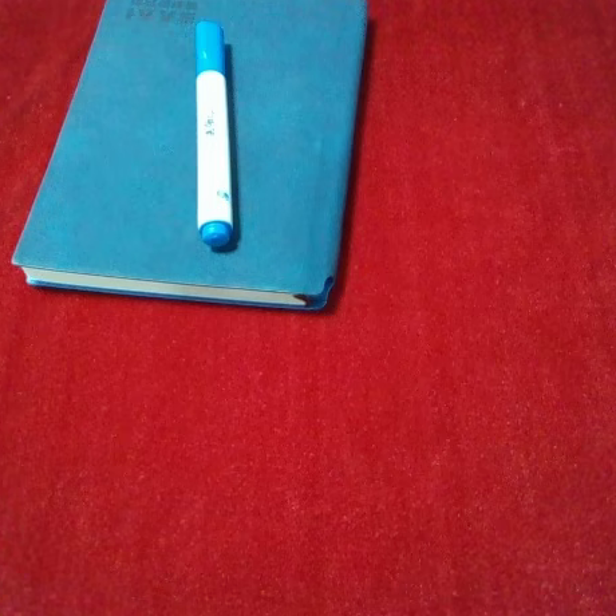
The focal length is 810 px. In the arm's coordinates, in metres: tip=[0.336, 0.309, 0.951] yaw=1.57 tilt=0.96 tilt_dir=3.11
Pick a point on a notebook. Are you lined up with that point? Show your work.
Notebook: pixel (122, 174)
Where the gripper would land if lowered straight down: below the picture
Gap right in the picture ≈ -0.078 m
Gap up in the picture ≈ 0.231 m
Picture right, in the arm's axes = (cos(yaw), sin(yaw)) = (cos(1.57), sin(1.57)) = (0.001, 1.000)
Picture up, in the arm's axes = (-sin(yaw), cos(yaw)) = (-1.000, 0.001)
Move = gap right × picture right + gap up × picture up = -0.078 × (0.001, 1.000) + 0.231 × (-1.000, 0.001) = (-0.231, -0.078) m
New position = tip + move = (0.336, 0.309) + (-0.231, -0.078) = (0.105, 0.231) m
Distance to move = √((-0.231)² + (-0.078)²) = 0.244 m
Lined up (within 0.02 m)? 0.244 ≥ 0.02, so no
